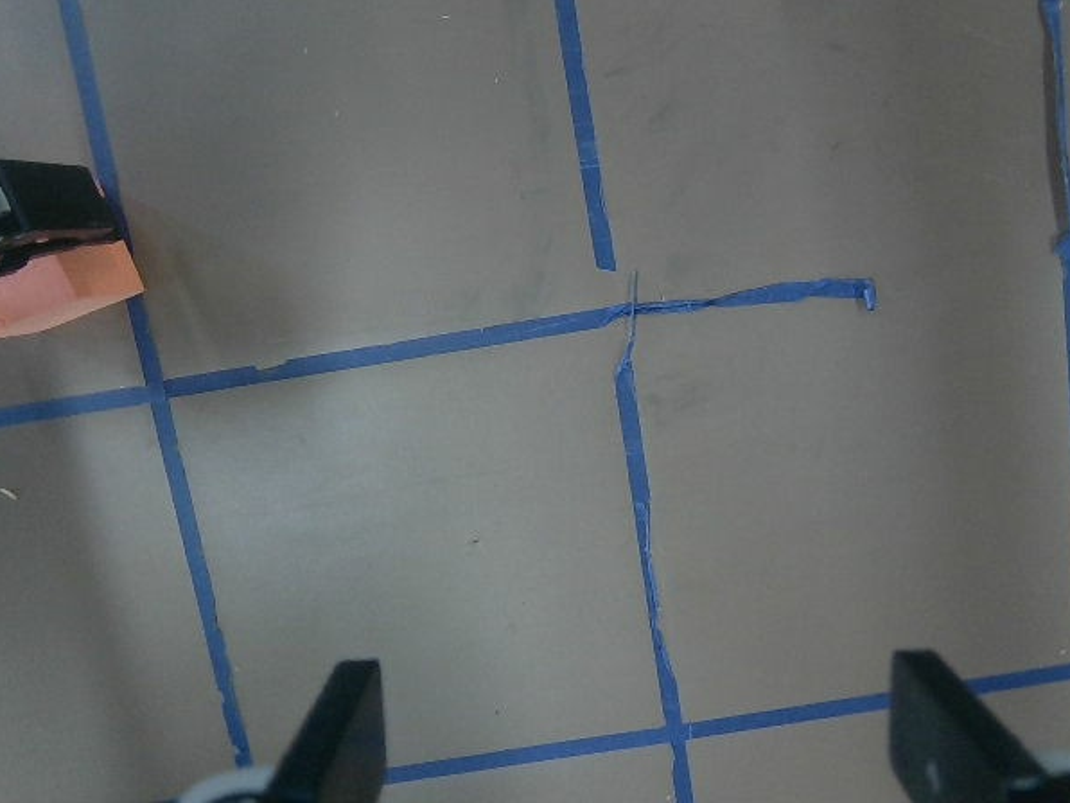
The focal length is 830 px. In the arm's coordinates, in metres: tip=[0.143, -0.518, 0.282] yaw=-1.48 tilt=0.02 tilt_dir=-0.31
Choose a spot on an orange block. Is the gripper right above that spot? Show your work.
Orange block: pixel (60, 286)
Spot straight below the gripper: (592, 435)
Gap right in the image ≈ -0.242 m
Gap up in the image ≈ 0.085 m
Image right, in the arm's axes = (cos(yaw), sin(yaw)) = (cos(-1.48), sin(-1.48)) = (0.091, -0.996)
Image up, in the arm's axes = (-sin(yaw), cos(yaw)) = (0.996, 0.091)
Move = gap right × image right + gap up × image up = -0.242 × (0.091, -0.996) + 0.085 × (0.996, 0.091) = (0.063, 0.249) m
Goal = tip + move = (0.143, -0.518) + (0.063, 0.249) = (0.206, -0.269) m
Length of the move = √(0.063² + 0.249²) = 0.257 m
Lined up (within 0.02 m)? 0.257 ≥ 0.02, so no
